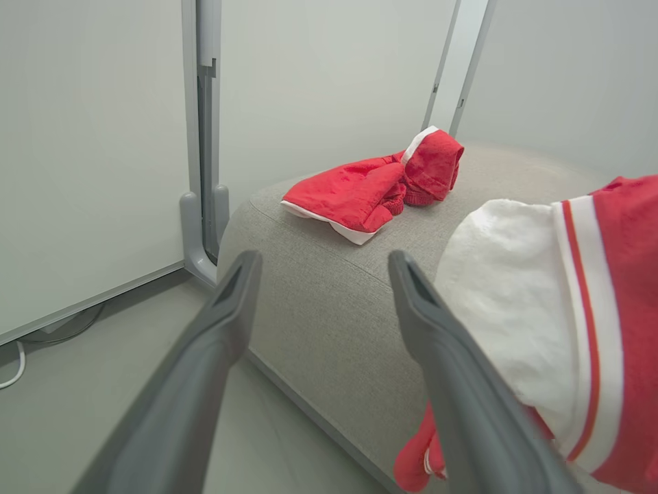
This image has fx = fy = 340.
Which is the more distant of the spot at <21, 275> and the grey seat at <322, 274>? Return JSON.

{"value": "spot at <21, 275>"}

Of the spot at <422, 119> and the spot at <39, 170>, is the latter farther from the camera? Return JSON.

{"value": false}

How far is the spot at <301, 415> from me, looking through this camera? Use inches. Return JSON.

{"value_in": 22.4}

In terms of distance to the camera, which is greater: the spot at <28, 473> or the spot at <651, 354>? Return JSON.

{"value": "spot at <28, 473>"}

